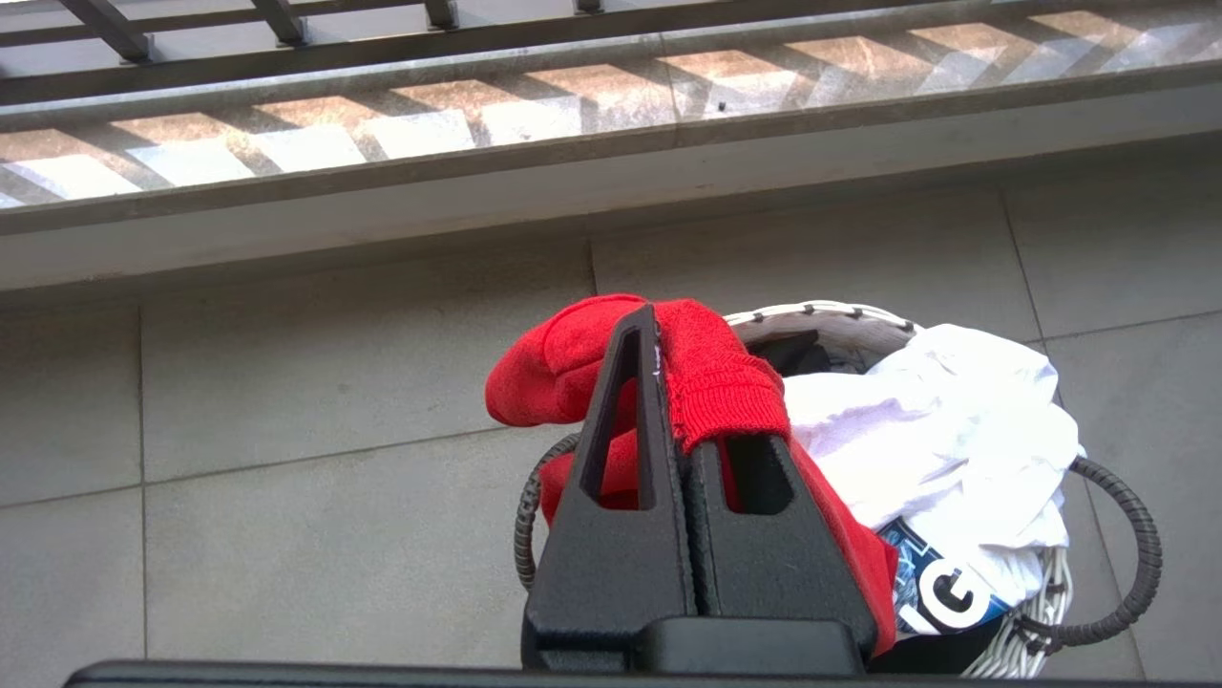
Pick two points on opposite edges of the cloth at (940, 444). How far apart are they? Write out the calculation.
Real size ~ 20.7 cm
Edges: (904, 349), (1003, 610)
Apparent size = sqrt((1003 - 904)**2 + (610 - 349)**2) = 279 px
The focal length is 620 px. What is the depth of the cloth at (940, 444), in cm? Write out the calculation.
Distance from the camera = focal length * real size / apparent size = 620 * 20.7 / 279 = 46.0 cm
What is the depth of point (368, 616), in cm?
73.7
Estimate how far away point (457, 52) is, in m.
0.575
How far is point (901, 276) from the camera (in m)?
0.869
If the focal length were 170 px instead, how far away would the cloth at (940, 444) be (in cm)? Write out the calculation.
Distance from the camera = focal length * real size / apparent size = 170 * 20.7 / 279 = 12.6 cm
